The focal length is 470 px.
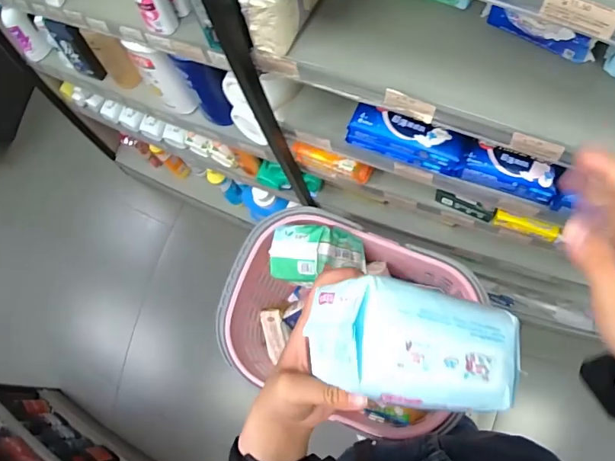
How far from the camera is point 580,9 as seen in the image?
250 mm

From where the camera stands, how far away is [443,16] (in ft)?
1.649

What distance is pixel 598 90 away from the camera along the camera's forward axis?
0.442 metres

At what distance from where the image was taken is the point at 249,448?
371 mm

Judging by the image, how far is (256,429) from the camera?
14.23 inches

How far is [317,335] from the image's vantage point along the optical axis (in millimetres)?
314

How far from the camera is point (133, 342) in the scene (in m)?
1.546

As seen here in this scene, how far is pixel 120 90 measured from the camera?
92.0 centimetres

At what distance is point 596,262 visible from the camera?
0.229m

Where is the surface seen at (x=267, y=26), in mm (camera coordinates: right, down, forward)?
(-54, -208, 465)
